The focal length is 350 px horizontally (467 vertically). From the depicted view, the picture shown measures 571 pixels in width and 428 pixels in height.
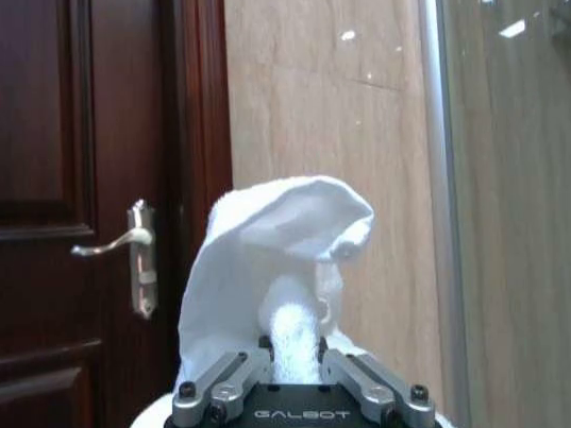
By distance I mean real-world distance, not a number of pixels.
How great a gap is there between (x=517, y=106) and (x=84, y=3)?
1.10 meters

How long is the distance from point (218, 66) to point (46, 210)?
31.8cm

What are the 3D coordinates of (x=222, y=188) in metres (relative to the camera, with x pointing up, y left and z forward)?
(0.031, 0.100, 0.550)

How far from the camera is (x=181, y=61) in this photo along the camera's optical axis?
56.6cm

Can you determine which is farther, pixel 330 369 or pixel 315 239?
pixel 315 239

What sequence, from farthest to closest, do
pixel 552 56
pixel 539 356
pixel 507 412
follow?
1. pixel 552 56
2. pixel 539 356
3. pixel 507 412

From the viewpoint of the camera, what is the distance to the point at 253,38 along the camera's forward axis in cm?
62.1

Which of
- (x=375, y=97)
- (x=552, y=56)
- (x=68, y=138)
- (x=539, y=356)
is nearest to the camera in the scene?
(x=68, y=138)

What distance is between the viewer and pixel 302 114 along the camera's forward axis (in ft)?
2.17

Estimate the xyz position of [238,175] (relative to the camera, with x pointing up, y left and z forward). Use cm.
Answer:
(4.9, 7.9, 58.6)

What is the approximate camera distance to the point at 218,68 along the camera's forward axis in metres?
0.56

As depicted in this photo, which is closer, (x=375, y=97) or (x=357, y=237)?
(x=357, y=237)

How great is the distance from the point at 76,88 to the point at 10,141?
113mm

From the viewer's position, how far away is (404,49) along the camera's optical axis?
32.04 inches

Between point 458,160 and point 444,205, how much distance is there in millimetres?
89

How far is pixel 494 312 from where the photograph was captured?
0.91 metres

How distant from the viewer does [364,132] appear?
0.73 m

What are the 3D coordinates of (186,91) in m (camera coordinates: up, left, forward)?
(0.146, 0.158, 0.555)

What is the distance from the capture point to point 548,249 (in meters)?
1.08

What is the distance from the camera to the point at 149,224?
59.2 cm

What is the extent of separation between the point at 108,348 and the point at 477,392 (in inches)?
32.15

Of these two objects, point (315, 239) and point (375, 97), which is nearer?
point (315, 239)

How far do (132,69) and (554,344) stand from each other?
125.8 cm
